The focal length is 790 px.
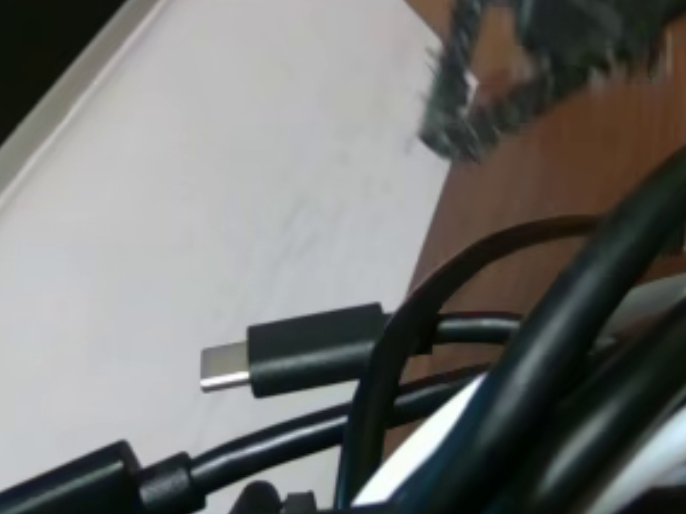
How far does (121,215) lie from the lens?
0.609 m

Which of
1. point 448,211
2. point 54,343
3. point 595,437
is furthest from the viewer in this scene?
point 448,211

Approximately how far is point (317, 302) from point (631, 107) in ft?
1.150

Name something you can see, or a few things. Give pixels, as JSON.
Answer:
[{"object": "black cords", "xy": [643, 370]}]

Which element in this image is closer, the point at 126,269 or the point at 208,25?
the point at 126,269

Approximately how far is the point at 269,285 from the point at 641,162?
1.119 ft

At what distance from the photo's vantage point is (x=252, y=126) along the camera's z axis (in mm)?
729

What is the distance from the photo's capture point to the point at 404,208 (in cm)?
84.6

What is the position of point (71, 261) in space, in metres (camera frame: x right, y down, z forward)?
(-0.198, 0.003, 0.569)

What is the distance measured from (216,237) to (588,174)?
0.343 meters

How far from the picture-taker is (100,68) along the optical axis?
64.7cm

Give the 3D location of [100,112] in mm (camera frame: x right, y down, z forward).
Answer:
(-194, -116, 623)

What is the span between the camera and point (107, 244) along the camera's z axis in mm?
592

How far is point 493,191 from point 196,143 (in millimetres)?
320

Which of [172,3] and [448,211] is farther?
[448,211]

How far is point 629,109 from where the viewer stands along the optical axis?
0.750 m

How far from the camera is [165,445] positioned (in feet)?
1.897

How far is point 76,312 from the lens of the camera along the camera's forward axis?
0.560 metres
